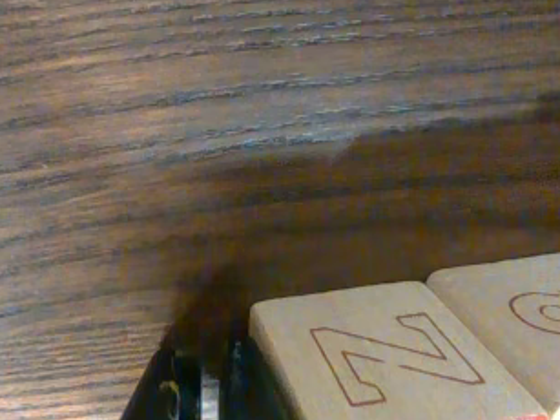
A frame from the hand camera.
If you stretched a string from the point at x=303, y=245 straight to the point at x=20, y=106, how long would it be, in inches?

1.8 inches

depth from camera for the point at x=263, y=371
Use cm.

8.5 centimetres

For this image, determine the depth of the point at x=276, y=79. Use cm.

8.1 centimetres

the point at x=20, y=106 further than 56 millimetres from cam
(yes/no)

Yes

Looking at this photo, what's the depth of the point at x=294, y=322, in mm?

91 millimetres

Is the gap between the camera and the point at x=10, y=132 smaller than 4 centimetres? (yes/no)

No

